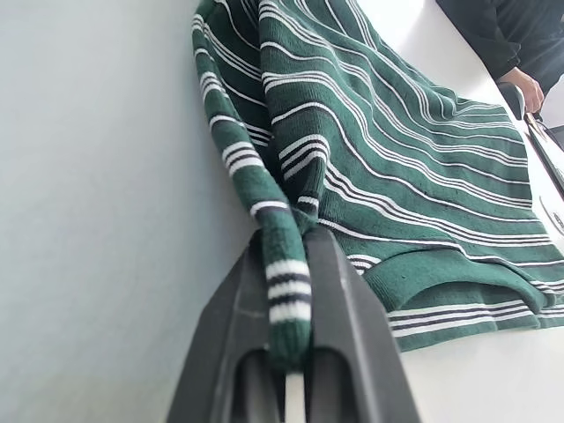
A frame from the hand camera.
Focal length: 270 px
- Need depth of the spot at pixel <119, 237> from the camera. Answer in cm.
= 8.5
- How far back from the lens is the spot at pixel <428, 330>, in cm?
= 12.6
- Along the viewing direction, how far away is the spot at pixel <147, 384>, in cm?
= 7.8
- Would you say the spot at pixel <314, 159> lies more than 4.4 centimetres from where the camera is? Return a boolean.
= True
